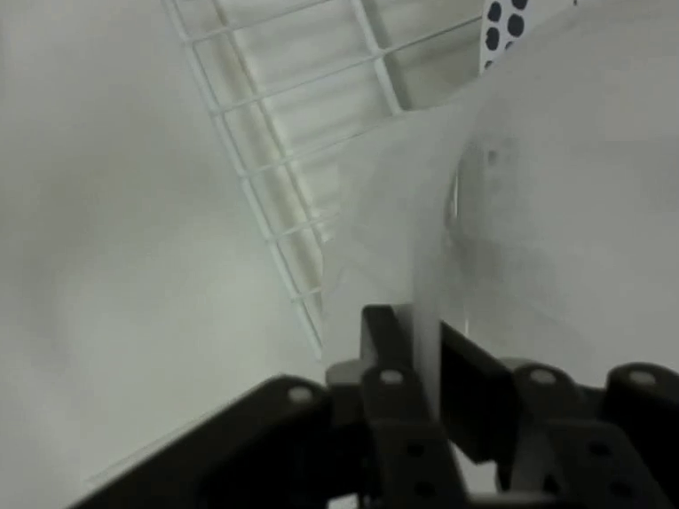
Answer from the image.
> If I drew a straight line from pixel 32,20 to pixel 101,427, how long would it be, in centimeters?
20.6 centimeters
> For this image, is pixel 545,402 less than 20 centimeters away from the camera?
yes
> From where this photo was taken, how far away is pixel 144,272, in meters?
0.329 meters
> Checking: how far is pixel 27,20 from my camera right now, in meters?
0.311 meters
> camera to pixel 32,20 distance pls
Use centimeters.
31.2 centimeters
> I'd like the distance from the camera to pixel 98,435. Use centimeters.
32.0 centimeters
